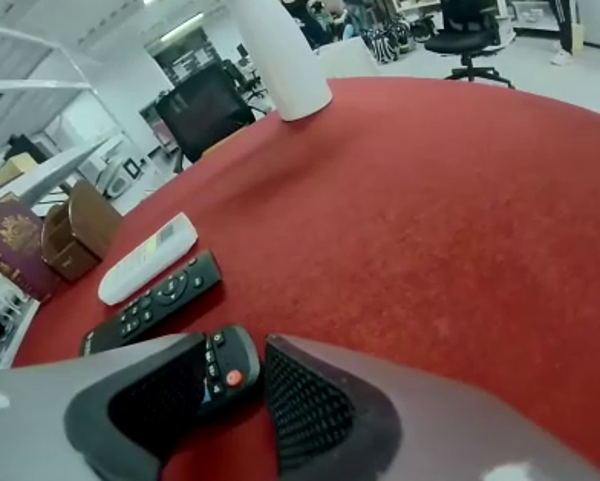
Prompt: I'm trying to figure out if point (329, 157) or point (432, 74) is closer to the camera. Which? Reply in plain English.
Response: Looking at point (329, 157) and point (432, 74), the camera sits closer to point (329, 157).

Prompt: please estimate depth for point (432, 288)
Reply in plain English.
Response: The depth of point (432, 288) is 4.4 in.

Prompt: Would you say point (308, 374) sits under 2 in away from the camera?
Response: No.

Prompt: Is point (343, 167) at a shallower depth than point (239, 264)?
Response: No.

